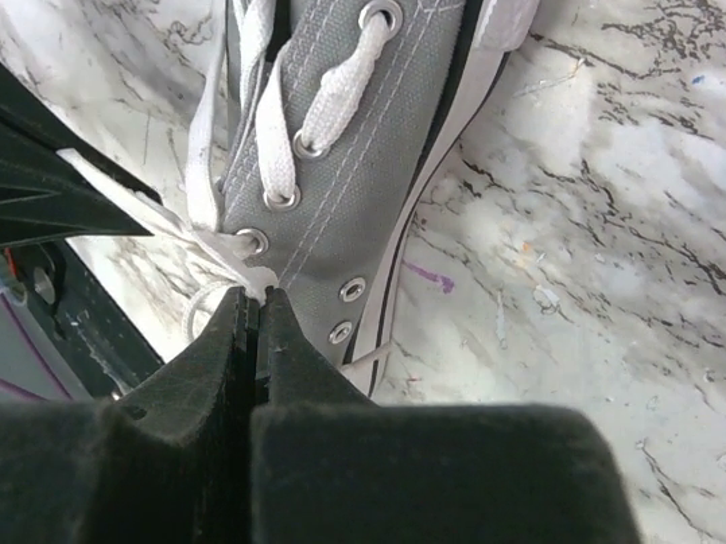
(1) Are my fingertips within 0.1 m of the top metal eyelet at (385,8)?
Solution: yes
